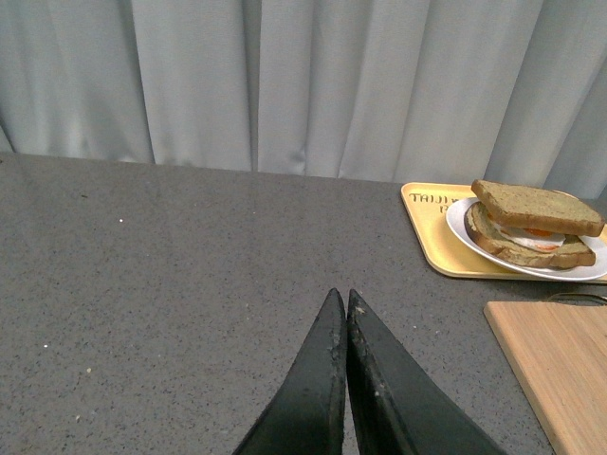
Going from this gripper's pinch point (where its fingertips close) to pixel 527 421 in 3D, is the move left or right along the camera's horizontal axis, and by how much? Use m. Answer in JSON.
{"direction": "right", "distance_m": 0.185}

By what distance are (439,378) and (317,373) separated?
0.334 m

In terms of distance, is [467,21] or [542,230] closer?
[542,230]

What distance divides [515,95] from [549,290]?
31.7cm

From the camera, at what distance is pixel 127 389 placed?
0.326 m

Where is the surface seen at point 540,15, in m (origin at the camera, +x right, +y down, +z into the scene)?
(0.335, -0.307, 0.530)

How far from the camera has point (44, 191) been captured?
58.3 centimetres

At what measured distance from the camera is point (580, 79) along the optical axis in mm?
555

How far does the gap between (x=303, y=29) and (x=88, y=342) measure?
475mm

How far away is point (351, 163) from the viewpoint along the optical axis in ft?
2.151

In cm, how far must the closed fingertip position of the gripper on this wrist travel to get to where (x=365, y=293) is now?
35.2

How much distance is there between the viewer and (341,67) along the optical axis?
56.7cm

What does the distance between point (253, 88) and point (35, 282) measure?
0.406 m

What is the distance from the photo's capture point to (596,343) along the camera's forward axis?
389mm

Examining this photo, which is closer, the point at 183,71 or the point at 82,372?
the point at 82,372

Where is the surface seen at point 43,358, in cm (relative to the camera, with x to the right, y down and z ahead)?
(-23.9, 11.6, 34.5)

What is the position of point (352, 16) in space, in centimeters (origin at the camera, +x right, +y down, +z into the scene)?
(6.9, -30.2, 52.5)

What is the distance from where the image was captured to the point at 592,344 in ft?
1.271

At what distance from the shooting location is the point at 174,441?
0.294 m

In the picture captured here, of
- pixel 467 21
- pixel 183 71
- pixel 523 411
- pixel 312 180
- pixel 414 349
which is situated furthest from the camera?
pixel 312 180

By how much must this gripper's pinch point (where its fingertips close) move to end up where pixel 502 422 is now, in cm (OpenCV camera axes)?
(16.1, 14.4, 22.1)

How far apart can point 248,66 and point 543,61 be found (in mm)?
443

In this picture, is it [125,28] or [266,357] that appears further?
[125,28]

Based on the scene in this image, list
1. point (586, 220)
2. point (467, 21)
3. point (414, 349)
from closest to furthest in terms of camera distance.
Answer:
1. point (414, 349)
2. point (586, 220)
3. point (467, 21)

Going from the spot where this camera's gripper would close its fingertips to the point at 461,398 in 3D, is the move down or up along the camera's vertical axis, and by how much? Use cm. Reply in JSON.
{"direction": "down", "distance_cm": 13.1}

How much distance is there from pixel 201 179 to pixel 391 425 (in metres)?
0.627

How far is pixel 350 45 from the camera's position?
21.57 inches
